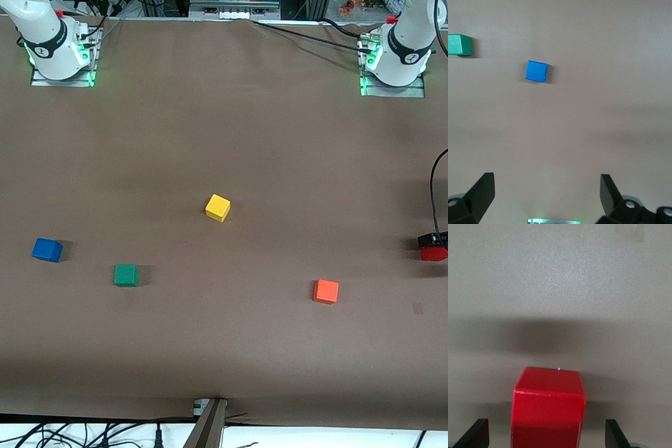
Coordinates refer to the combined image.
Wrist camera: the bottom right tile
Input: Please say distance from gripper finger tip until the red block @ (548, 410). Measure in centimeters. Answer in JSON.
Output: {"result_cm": 3.6}
